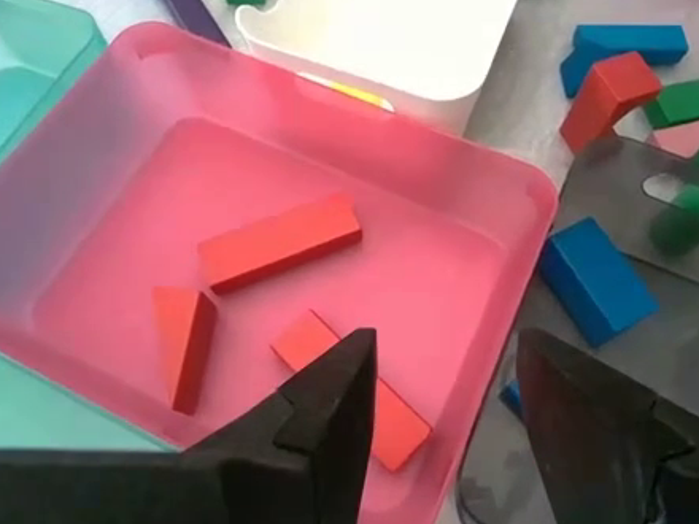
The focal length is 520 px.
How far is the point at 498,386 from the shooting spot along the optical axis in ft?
0.904

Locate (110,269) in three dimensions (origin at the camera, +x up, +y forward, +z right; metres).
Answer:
(-0.004, 0.312, -0.140)

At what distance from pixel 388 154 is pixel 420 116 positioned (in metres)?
0.035

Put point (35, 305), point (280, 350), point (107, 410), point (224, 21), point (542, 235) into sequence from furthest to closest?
point (224, 21), point (35, 305), point (280, 350), point (542, 235), point (107, 410)

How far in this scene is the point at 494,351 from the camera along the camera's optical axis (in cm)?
22.6

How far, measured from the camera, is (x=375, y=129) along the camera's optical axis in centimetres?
28.6

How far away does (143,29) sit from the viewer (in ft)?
0.975

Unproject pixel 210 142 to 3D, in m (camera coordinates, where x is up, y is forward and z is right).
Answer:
(0.079, 0.346, -0.091)

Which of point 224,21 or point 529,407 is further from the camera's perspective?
point 224,21

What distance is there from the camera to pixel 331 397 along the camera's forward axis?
7.4 cm

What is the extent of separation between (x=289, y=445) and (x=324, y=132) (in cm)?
26.7

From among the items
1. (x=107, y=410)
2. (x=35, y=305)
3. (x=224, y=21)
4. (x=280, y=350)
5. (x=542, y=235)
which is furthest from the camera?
(x=224, y=21)

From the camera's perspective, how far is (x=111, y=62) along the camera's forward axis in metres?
0.297

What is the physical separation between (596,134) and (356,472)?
28.7 centimetres

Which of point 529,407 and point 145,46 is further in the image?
point 145,46

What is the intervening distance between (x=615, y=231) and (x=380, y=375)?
0.164 metres

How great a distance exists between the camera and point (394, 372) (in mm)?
281

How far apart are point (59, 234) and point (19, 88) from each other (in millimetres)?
135

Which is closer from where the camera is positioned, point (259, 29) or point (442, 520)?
point (442, 520)

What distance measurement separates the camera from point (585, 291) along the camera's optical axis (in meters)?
0.261

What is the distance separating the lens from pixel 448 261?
306 mm

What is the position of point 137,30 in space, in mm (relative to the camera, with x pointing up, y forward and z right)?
(130, 297, -119)

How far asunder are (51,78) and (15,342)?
20.1 centimetres
